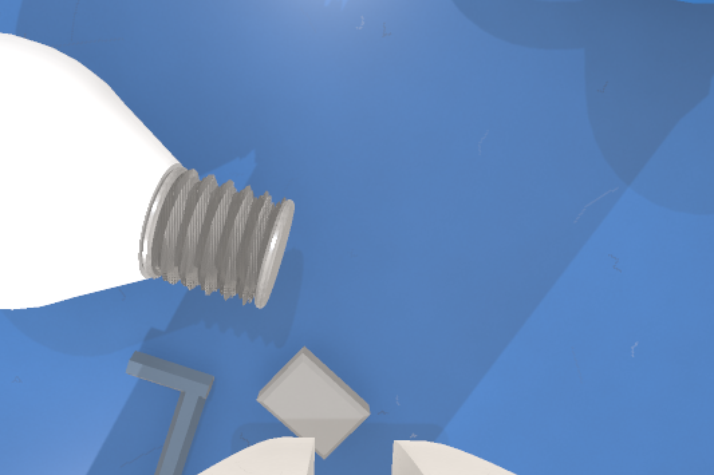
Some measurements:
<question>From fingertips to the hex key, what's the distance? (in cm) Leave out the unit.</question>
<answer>5.9</answer>
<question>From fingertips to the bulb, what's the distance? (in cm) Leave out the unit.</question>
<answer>7.8</answer>
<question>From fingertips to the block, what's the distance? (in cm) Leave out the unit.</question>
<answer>3.2</answer>
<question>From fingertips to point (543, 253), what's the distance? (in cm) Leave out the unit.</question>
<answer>7.9</answer>
